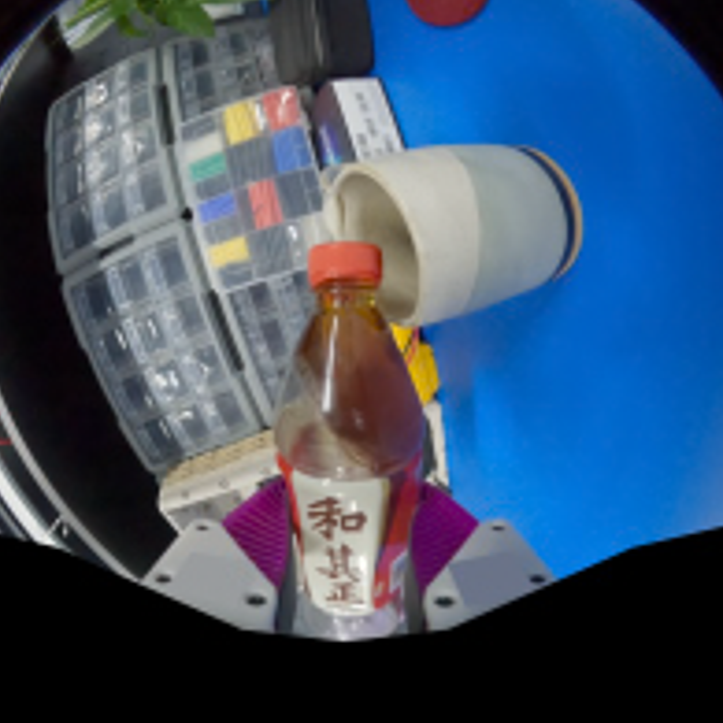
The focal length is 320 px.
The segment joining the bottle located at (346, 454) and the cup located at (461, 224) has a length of 3.3 inches.
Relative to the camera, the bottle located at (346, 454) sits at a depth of 3.7 inches.
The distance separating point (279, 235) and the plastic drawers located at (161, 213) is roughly 5.6 inches.
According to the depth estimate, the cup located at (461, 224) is 4.0 inches from the camera.
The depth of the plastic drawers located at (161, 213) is 10.5 inches.
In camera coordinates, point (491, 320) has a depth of 9.2 inches.
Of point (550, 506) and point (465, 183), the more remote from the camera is point (550, 506).
